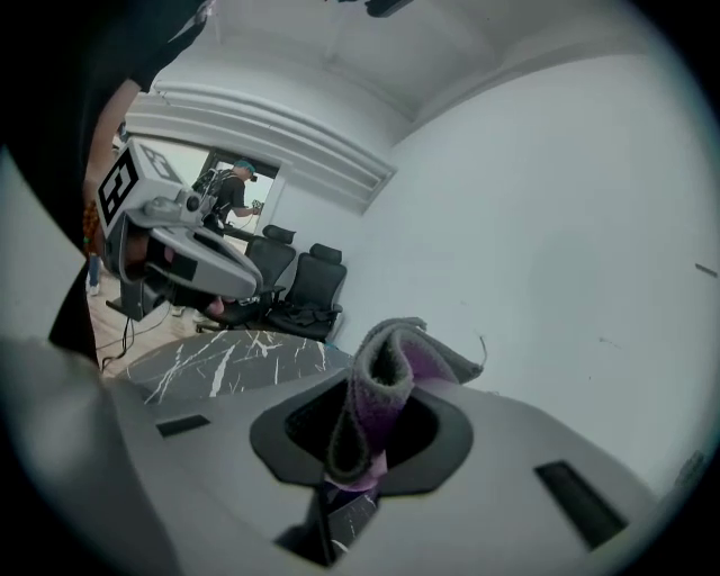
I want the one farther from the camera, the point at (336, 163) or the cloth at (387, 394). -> The point at (336, 163) lies farther out.
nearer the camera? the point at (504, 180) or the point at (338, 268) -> The point at (504, 180) is closest.
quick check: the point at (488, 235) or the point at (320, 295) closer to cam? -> Going with the point at (488, 235).
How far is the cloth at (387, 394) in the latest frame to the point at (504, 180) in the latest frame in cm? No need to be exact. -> About 72 cm.
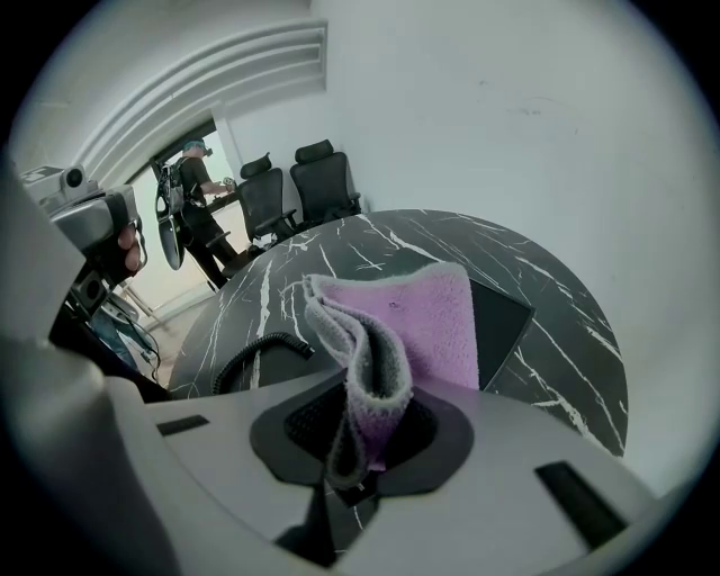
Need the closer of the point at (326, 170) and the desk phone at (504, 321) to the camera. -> The desk phone at (504, 321) is in front.
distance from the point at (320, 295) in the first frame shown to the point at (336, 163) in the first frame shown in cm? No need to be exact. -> Straight line: 125 cm.
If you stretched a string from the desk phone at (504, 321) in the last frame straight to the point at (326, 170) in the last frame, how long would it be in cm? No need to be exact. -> It comes to 154 cm.
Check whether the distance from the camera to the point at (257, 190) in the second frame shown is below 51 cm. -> no
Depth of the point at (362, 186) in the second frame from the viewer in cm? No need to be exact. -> I'd say 108 cm.
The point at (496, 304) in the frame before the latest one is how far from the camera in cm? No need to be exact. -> Its depth is about 41 cm.
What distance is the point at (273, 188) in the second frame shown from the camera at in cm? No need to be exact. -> It's about 113 cm away.
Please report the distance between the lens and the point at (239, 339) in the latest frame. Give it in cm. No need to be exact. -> Approximately 24 cm.
